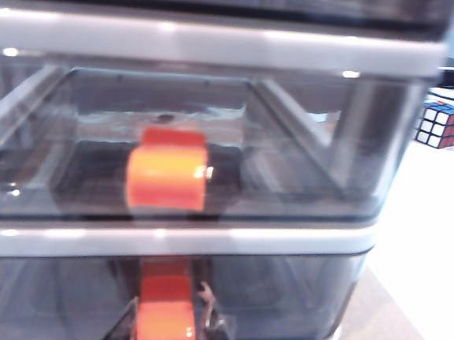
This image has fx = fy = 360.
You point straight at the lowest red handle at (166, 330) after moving 2 mm left and 3 mm down.
